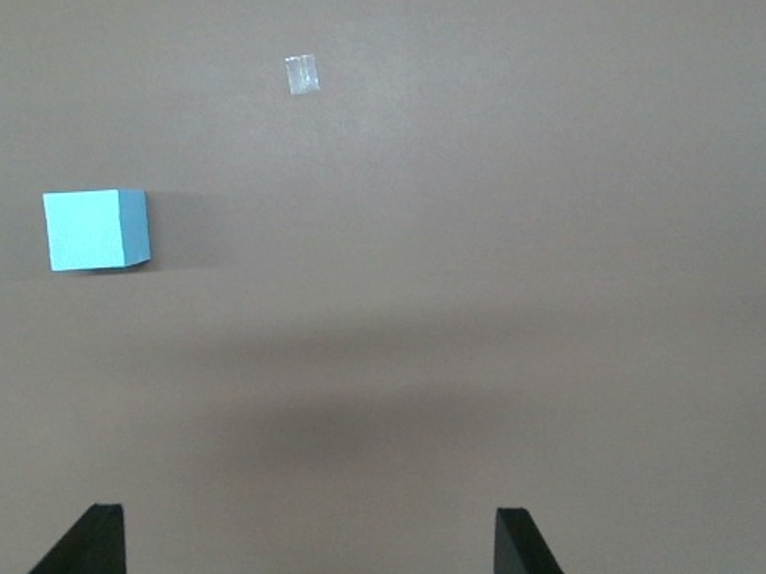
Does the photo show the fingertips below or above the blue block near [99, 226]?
The fingertips appear below the blue block near [99, 226] in the photo.
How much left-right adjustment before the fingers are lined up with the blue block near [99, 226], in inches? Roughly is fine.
7 inches left, roughly.
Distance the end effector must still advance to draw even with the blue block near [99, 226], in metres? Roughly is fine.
Still 0.33 metres.
